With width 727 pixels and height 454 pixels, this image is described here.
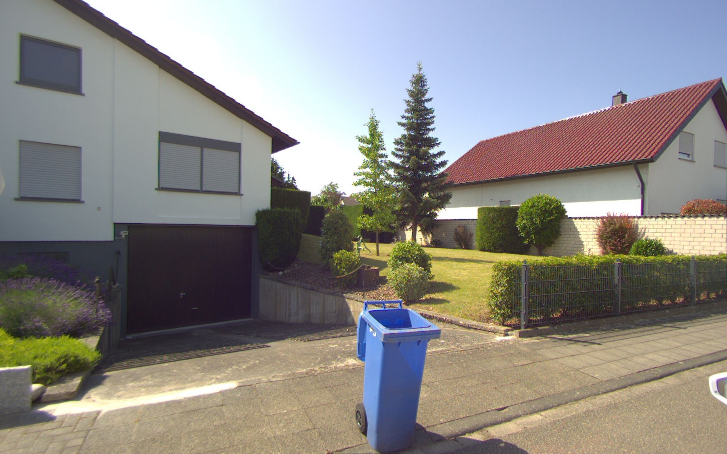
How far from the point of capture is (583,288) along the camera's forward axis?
656 cm

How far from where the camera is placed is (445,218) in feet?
71.9

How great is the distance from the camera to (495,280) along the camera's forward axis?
589 cm

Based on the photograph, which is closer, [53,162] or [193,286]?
[53,162]

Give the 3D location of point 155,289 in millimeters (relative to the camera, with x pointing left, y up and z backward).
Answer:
(6398, -1742, -11302)

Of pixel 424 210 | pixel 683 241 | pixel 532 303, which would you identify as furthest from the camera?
pixel 424 210

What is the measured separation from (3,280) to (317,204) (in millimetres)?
25024

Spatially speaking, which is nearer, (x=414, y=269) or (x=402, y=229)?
(x=414, y=269)

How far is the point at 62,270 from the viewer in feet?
22.8

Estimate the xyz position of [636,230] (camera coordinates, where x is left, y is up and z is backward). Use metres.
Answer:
(-9.44, -0.05, -13.02)

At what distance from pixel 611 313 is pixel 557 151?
15.3 meters

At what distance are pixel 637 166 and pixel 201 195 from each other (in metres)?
17.2

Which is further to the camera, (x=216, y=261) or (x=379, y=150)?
(x=379, y=150)

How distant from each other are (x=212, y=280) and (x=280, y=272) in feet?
7.44

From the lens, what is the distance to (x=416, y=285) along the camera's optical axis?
24.6 feet

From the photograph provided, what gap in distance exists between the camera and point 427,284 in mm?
8746

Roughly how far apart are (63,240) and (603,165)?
66.7 ft

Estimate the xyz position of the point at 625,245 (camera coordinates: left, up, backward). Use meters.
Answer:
(-9.17, -0.52, -13.19)

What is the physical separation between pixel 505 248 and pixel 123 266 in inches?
576

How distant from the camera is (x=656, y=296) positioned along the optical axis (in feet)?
24.9

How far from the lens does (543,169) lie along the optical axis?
18803 millimetres

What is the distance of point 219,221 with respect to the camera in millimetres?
12055

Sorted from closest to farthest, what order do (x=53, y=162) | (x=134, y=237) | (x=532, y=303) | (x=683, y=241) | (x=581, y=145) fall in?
(x=532, y=303)
(x=53, y=162)
(x=134, y=237)
(x=683, y=241)
(x=581, y=145)
